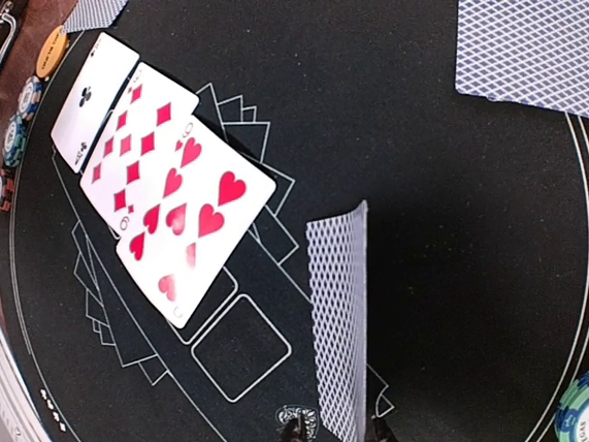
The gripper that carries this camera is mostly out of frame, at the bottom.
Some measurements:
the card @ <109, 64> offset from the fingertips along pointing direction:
142 millimetres
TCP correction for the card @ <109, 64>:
left by 144 millimetres, then up by 124 millimetres
